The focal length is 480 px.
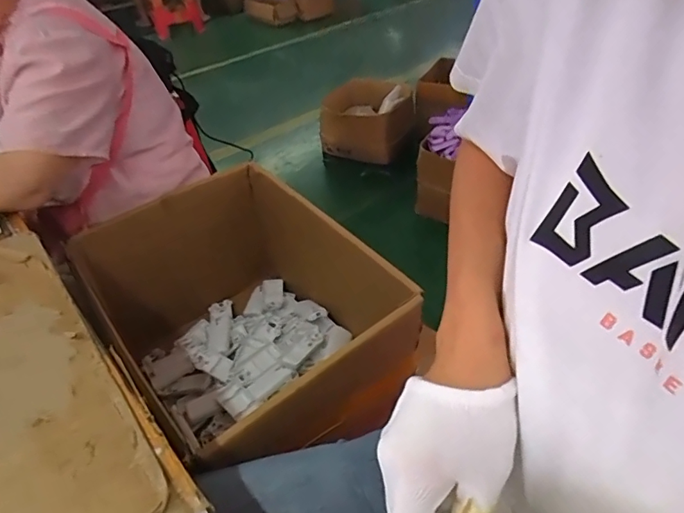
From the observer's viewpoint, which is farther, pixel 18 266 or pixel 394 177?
pixel 394 177

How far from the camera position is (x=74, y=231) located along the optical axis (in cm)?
87.0

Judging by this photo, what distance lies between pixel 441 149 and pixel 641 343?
52.81 inches

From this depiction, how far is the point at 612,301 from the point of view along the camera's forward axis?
0.723 ft

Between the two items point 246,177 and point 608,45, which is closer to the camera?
point 608,45

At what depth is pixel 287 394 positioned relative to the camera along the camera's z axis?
55.2 cm

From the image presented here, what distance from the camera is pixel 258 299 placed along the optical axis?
997 millimetres

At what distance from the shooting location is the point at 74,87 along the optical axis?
2.233 feet

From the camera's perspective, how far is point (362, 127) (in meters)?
1.753

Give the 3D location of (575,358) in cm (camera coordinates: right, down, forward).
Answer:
(11.8, 5.2, 24.4)

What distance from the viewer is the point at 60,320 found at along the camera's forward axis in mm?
495

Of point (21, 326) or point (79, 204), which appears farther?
point (79, 204)

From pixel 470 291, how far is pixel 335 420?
1.233ft

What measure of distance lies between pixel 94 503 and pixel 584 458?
1.076 feet

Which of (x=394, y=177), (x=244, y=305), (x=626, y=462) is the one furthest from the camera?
(x=394, y=177)

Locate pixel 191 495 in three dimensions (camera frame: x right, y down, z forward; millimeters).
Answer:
(-111, 177, 357)

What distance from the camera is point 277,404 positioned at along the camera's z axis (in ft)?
1.790

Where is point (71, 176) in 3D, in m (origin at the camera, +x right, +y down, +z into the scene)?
(-0.417, -0.124, 0.742)

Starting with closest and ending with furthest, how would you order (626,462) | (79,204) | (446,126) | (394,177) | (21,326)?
(626,462)
(21,326)
(79,204)
(446,126)
(394,177)

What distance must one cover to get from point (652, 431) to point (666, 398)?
0.020 meters

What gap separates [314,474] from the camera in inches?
19.06

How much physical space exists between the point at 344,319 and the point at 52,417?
0.524 m

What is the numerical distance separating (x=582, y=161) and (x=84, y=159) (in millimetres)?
717
